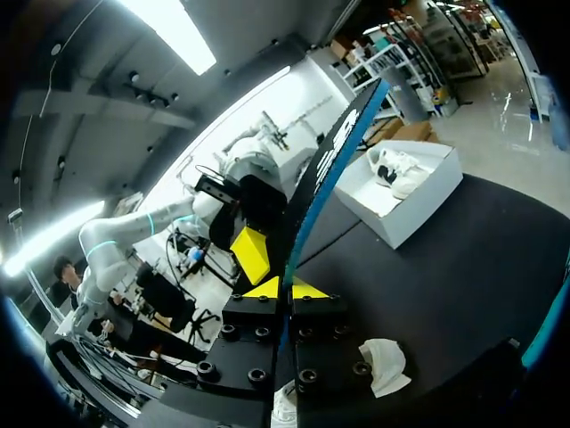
| pixel (202, 201) or pixel (377, 121) farther away | Pixel (377, 121) |
| est. distance pixel (399, 284) to pixel (202, 201) | 43.1 cm |
| pixel (218, 187) distance from viewpoint | 18.6 cm |
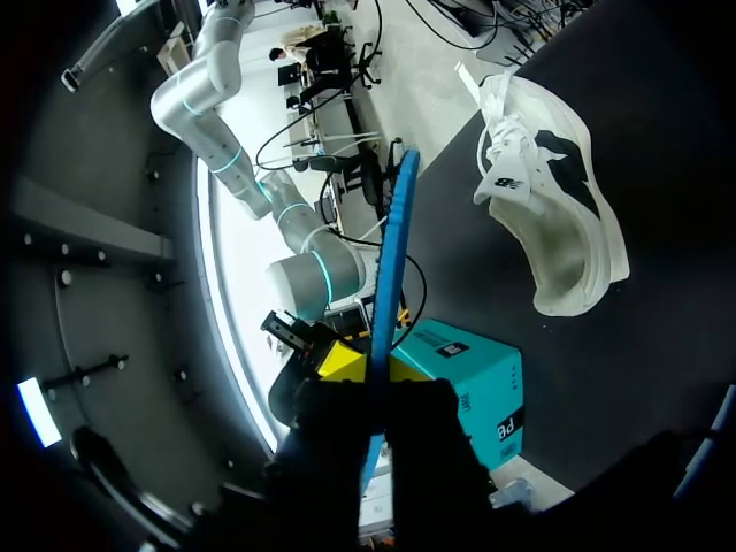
| pixel (179, 240) or pixel (432, 151) farther away | Pixel (179, 240) |
| est. distance pixel (236, 343) to pixel (346, 143) | 315.4 cm |
| pixel (344, 143) distance from viewpoint | 295.8 cm |
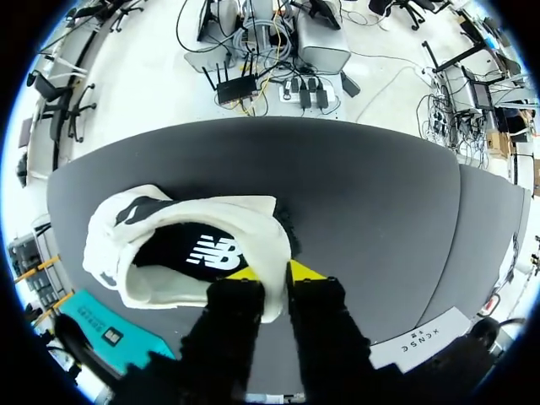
| pixel (330, 236) or pixel (158, 296) farther away | Pixel (330, 236) |
| est. distance pixel (295, 207) to pixel (378, 288) | 18.1 cm |
| pixel (378, 288) distance from viewpoint | 20.6 cm |
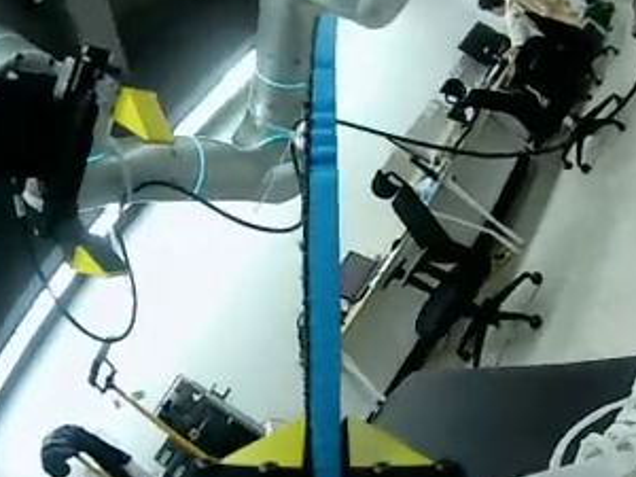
| pixel (603, 202) or pixel (397, 283) farther away | Pixel (397, 283) |
| est. distance pixel (528, 467) to pixel (289, 414) | 284.4 cm |
| pixel (410, 338) distance from viewpoint | 319.2 cm |
